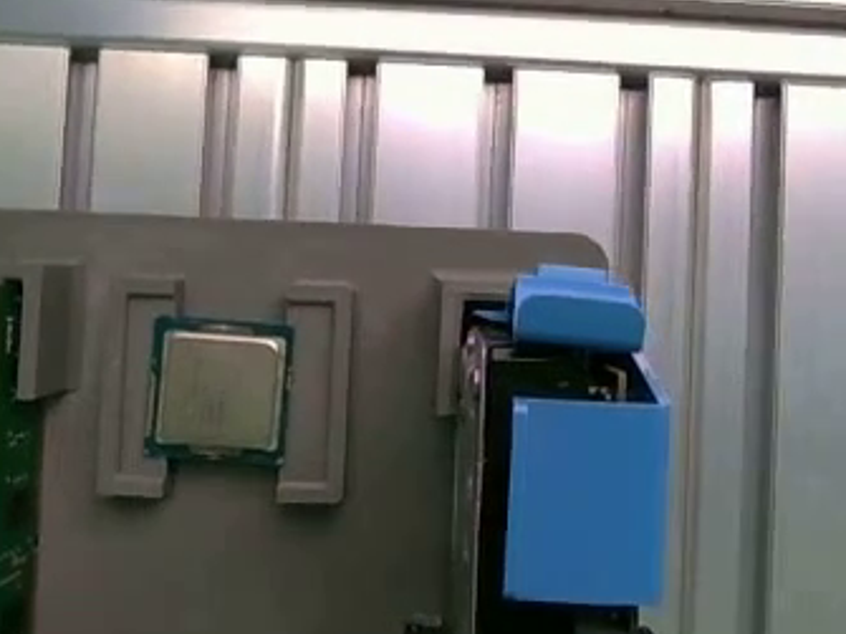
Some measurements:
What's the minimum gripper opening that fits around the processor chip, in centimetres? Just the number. 3.5
